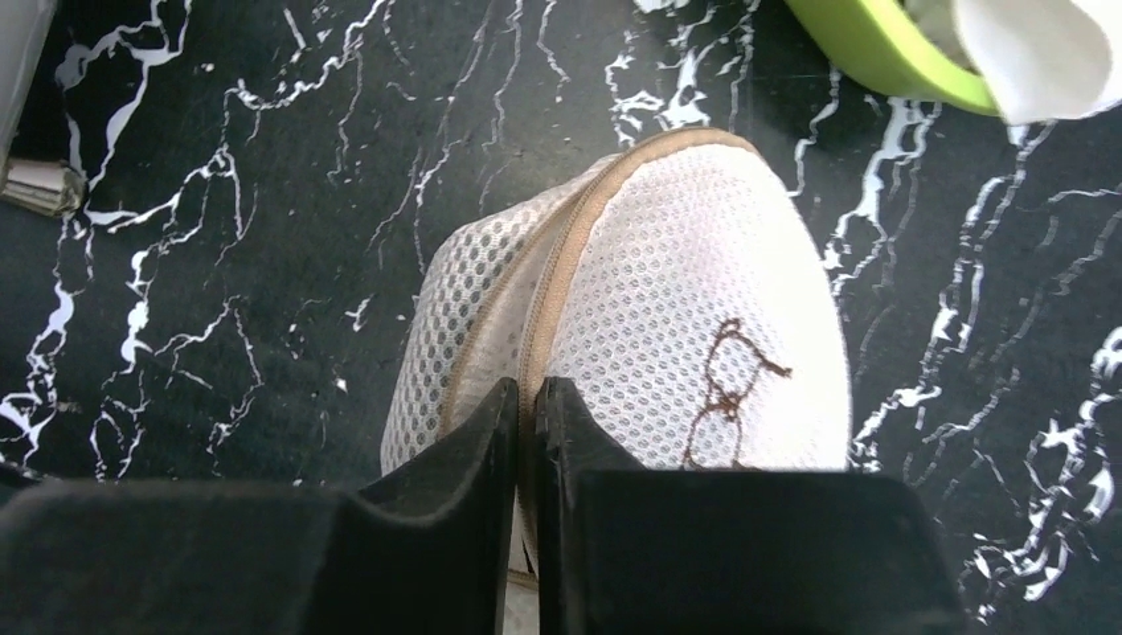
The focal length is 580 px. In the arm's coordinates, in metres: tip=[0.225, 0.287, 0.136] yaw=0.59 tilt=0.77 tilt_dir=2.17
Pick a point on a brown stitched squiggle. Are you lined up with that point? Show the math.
Brown stitched squiggle: at (723, 397)
Spot straight below the gripper: (529, 389)
Gap right in the picture ≈ 0.054 m
Gap up in the picture ≈ -0.005 m
Picture right, in the arm's axes = (cos(yaw), sin(yaw)) = (cos(0.59), sin(0.59)) = (0.831, 0.556)
Picture up, in the arm's axes = (-sin(yaw), cos(yaw)) = (-0.556, 0.831)
Move = gap right × picture right + gap up × picture up = 0.054 × (0.831, 0.556) + (-0.005) × (-0.556, 0.831) = (0.048, 0.026) m
Target = tip + move = (0.225, 0.287) + (0.048, 0.026) = (0.273, 0.313) m
Length of the move = √(0.048² + 0.026²) = 0.055 m
Lined up (within 0.02 m)? 0.055 ≥ 0.02, so no
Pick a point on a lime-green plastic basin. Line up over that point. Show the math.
Lime-green plastic basin: at (867, 33)
Spot straight below the gripper: (529, 389)
Gap right in the picture ≈ 0.112 m
Gap up in the picture ≈ 0.110 m
Picture right, in the arm's axes = (cos(yaw), sin(yaw)) = (cos(0.59), sin(0.59)) = (0.831, 0.556)
Picture up, in the arm's axes = (-sin(yaw), cos(yaw)) = (-0.556, 0.831)
Move = gap right × picture right + gap up × picture up = 0.112 × (0.831, 0.556) + 0.110 × (-0.556, 0.831) = (0.032, 0.154) m
Target = tip + move = (0.225, 0.287) + (0.032, 0.154) = (0.257, 0.441) m
Length of the move = √(0.032² + 0.154²) = 0.157 m
Lined up already (within 0.02 m)? 0.157 ≥ 0.02, so no
